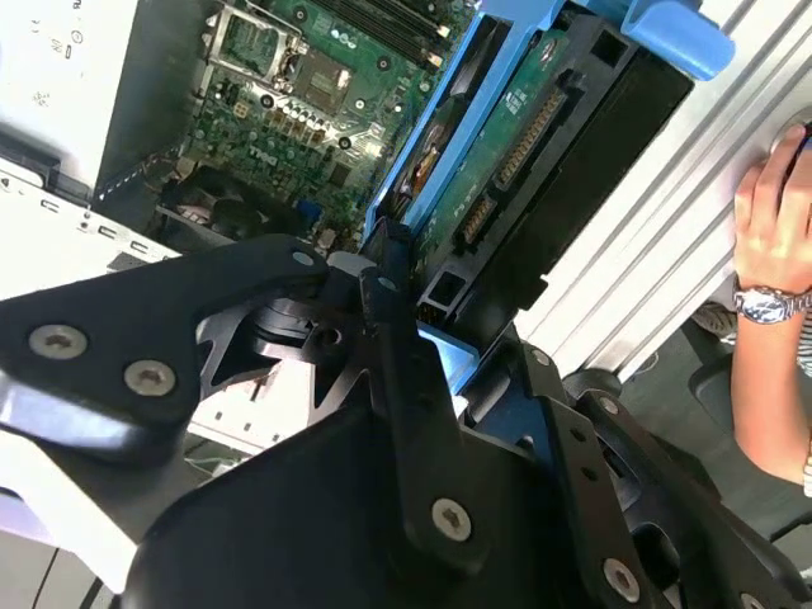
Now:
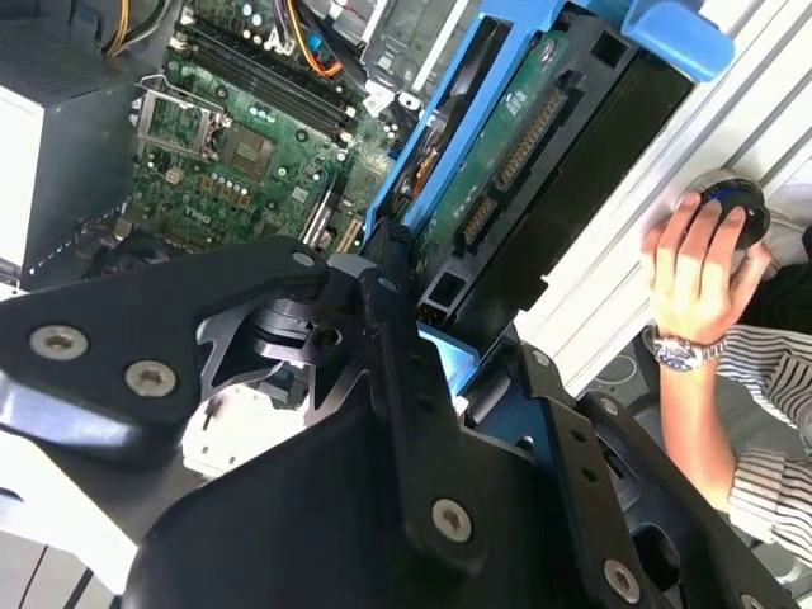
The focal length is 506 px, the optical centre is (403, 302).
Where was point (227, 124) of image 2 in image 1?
[304, 51]
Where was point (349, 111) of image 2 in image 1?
[442, 30]
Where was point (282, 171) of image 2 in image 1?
[359, 104]
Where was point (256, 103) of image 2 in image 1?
[338, 25]
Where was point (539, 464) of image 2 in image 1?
on the gripper
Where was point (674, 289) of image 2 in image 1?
[773, 231]
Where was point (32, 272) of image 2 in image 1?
[102, 197]
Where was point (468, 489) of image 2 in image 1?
on the gripper
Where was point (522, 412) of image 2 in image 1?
on the gripper
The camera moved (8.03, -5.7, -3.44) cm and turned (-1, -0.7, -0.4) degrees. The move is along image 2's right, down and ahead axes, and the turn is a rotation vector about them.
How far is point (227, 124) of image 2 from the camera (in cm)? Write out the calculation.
Same point in image 1: (304, 51)
Lens distortion: small
With the camera's turn undone = (304, 51) rotated by (1, 0.7, 0.4) degrees = (311, 40)
Disparity in x = 311 - 227 = 84 px
Pixels from centre = 311 - 403 = -92 px
Depth = (focal length × move right - pixels from centre × move ahead) / disparity = (506 × 8.03 - (-92) × (-3.44)) / 84 = (4063.18 - 316.48) / 84 = 3746.7 / 84 = 44.6 cm
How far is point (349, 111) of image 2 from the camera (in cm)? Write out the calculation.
Same point in image 1: (442, 30)
Lens distortion: small
With the camera's turn undone = (442, 30) rotated by (1, 0.7, 0.4) degrees = (451, 19)
Disparity in x = 451 - 349 = 102 px
Pixels from centre = 451 - 403 = 48 px
Depth = (focal length × move right - pixels from centre × move ahead) / disparity = (506 × 8.03 - 48 × (-3.44)) / 102 = (4063.18 - (-165.12)) / 102 = 4228.3 / 102 = 41.5 cm
